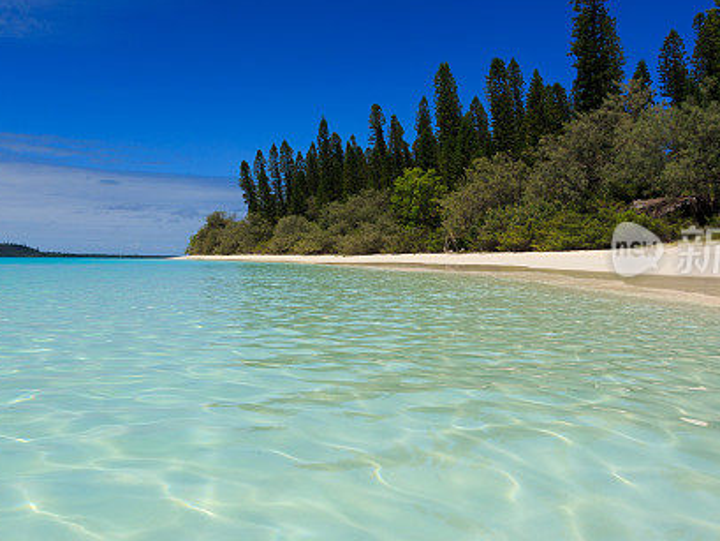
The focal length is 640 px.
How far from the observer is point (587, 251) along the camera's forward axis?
30252 millimetres

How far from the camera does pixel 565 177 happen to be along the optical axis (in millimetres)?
38238

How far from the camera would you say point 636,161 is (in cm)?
3220

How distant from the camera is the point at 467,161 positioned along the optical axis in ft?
190

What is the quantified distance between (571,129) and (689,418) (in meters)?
36.7

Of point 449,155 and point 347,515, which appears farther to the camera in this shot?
point 449,155

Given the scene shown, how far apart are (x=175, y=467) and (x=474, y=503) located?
1.62 m

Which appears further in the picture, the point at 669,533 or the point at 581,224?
the point at 581,224

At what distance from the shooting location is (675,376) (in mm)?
6175

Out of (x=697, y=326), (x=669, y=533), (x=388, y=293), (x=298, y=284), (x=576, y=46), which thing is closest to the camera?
(x=669, y=533)

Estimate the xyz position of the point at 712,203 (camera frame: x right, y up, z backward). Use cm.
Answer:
(1597, 312, -3091)

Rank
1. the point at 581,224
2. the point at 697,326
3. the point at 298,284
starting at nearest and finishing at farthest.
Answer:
the point at 697,326 → the point at 298,284 → the point at 581,224

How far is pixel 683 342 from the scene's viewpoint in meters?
8.26

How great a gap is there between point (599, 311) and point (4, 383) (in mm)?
9958

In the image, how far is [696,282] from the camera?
1909 cm

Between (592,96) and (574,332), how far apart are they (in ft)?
137

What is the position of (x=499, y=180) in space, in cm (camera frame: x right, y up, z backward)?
(925, 613, -4415)

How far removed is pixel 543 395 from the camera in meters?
5.38

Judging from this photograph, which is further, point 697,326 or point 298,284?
point 298,284

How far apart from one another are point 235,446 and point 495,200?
4210cm

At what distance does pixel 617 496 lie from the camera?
10.7ft

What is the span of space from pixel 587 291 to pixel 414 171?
141ft

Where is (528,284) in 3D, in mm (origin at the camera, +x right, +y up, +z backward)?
(5098, -402, -20199)
